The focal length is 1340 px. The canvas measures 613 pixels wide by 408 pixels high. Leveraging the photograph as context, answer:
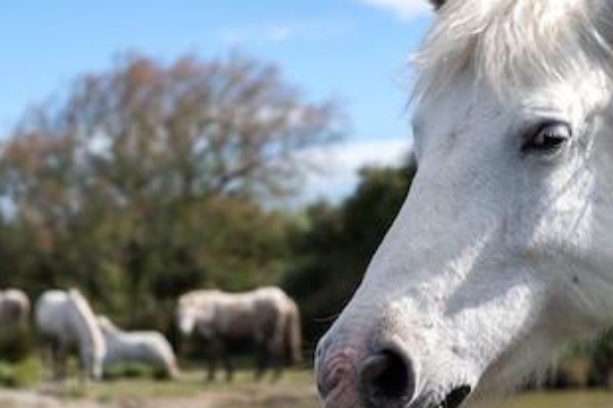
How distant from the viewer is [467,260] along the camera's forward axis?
6.28ft

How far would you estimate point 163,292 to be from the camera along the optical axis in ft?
97.4

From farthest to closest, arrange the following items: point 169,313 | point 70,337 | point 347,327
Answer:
1. point 169,313
2. point 70,337
3. point 347,327

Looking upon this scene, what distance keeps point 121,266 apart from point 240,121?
4132mm

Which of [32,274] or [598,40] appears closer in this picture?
[598,40]

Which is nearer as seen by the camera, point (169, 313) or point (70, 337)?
point (70, 337)

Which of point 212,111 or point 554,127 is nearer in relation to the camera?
point 554,127

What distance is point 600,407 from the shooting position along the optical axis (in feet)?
57.5

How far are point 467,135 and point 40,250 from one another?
92.5 feet

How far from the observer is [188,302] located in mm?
23134

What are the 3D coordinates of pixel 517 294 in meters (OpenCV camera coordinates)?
(0.31, 0.13, 1.93)

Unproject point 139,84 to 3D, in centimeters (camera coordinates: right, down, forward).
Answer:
(-370, -266, 3000)

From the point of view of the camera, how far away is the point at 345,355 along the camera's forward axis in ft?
5.96

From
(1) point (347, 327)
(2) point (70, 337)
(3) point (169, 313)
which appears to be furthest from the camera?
(3) point (169, 313)

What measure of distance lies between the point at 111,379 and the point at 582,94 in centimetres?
2001

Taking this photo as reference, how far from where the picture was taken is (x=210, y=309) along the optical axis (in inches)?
907

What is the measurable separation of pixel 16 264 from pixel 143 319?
3.43m

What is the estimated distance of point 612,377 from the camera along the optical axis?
20.8m

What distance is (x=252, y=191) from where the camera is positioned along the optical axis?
30412mm

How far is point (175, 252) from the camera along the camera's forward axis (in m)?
29.5

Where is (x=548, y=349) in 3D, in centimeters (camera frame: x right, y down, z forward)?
(37, 22, 202)

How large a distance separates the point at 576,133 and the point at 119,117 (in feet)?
93.2

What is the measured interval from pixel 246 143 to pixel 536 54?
93.3 feet
